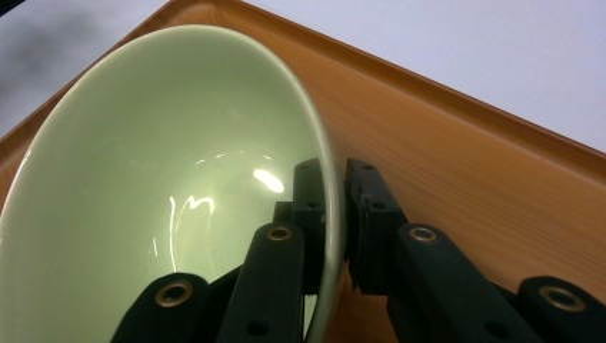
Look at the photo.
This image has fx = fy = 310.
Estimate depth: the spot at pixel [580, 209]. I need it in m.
I'd say 0.145 m.
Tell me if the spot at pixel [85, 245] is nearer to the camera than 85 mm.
No
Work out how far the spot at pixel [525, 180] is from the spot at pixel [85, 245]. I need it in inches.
8.8 in or so.
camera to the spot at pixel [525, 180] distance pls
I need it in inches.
Approximately 6.1 in.
